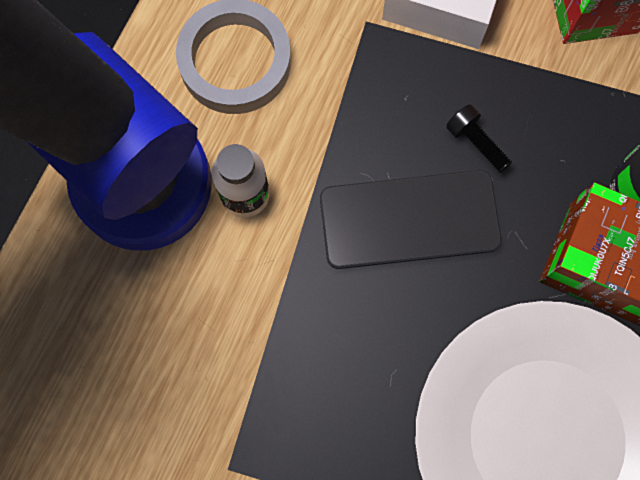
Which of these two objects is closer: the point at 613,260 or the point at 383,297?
the point at 613,260

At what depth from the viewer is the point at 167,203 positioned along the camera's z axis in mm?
758

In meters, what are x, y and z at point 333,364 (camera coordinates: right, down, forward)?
(0.012, 0.108, 0.761)

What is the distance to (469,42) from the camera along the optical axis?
32.26 inches

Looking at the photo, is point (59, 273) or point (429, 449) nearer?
point (429, 449)

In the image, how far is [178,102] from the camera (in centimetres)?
81.6

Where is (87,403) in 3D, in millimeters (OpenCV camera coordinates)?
(-200, 140, 755)

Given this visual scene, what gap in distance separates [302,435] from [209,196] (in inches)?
8.88

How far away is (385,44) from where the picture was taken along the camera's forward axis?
828 mm

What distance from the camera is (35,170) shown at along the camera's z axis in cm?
142.9

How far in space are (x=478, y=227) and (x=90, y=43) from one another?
363 mm

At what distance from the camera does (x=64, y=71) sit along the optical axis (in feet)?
1.61

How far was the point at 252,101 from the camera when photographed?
79.2 centimetres

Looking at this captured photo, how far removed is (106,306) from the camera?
773mm

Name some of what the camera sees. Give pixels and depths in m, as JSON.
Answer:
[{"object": "bolt", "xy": [477, 136], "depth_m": 0.784}]

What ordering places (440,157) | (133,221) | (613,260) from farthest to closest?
(440,157) > (133,221) > (613,260)

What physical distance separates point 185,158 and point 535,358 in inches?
13.47

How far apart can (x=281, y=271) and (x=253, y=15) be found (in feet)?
0.78
